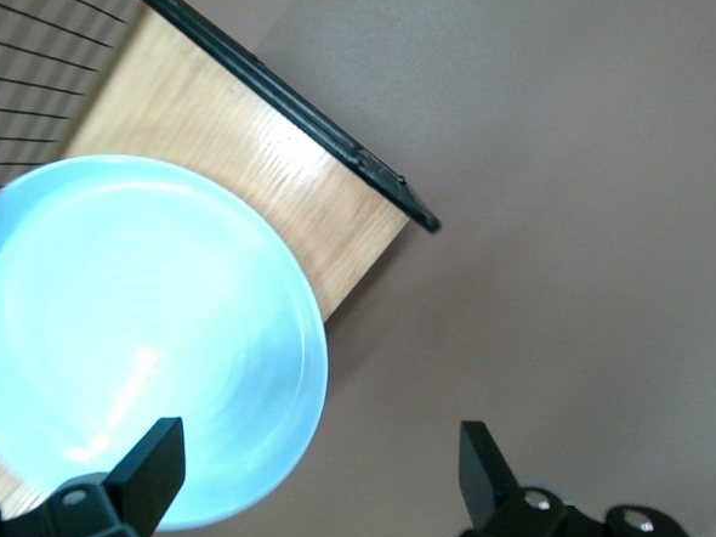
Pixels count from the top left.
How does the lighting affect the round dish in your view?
It looks very bright, with a pale glare and shiny reflections on its surface.
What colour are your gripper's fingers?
Black
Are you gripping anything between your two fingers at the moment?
No, the gripper is open with nothing held between its fingers.
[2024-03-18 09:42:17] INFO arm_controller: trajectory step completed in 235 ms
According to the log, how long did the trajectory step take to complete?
235 ms
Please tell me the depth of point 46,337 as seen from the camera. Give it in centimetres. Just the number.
23.6
